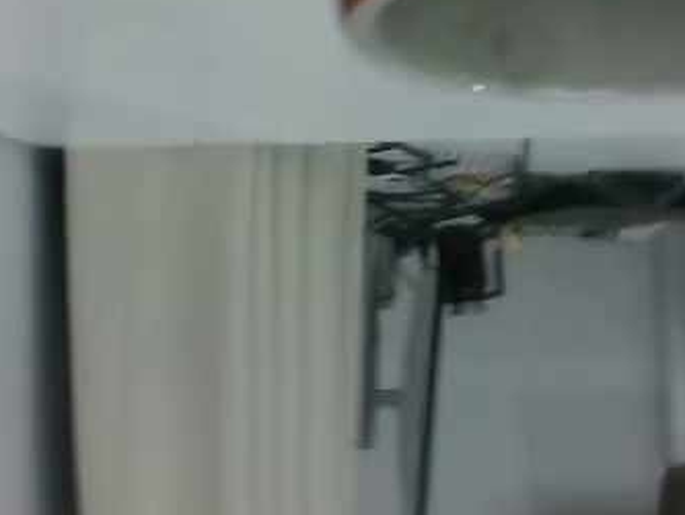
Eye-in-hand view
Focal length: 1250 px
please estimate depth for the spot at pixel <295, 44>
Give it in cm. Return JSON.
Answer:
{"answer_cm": 50.0}
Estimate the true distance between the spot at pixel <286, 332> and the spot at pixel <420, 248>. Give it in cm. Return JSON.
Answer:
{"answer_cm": 185.5}
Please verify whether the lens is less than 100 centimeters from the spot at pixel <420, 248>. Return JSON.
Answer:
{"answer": false}
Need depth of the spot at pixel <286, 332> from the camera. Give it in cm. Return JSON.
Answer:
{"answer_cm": 86.6}
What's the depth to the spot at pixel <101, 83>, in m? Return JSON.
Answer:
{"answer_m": 0.582}
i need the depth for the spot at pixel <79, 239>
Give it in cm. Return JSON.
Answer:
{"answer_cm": 82.8}
